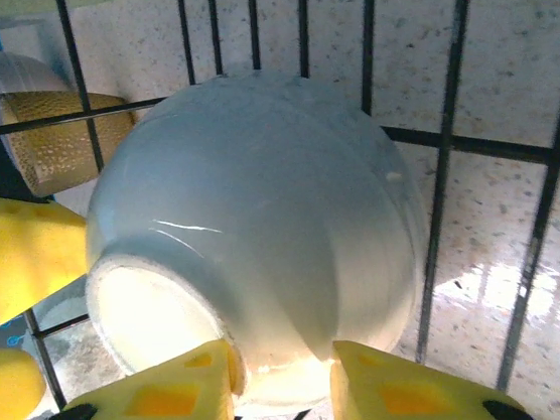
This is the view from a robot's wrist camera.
**Give the depth of the white bowl seen at (261, 211) relative to the camera. I need it in millimeters. Answer in JSON.**
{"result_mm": 93}

**Estimate the distance between the camera and pixel (520, 113). I need it in millimeters. Answer in JSON.**
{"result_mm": 111}

**Which one's further back, pixel (525, 121) or pixel (370, 386)? Answer in JSON.**
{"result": "pixel (525, 121)"}

**what is distance of pixel (8, 254) to the camera
I need it in millimeters. Answer in JSON.**
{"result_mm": 163}

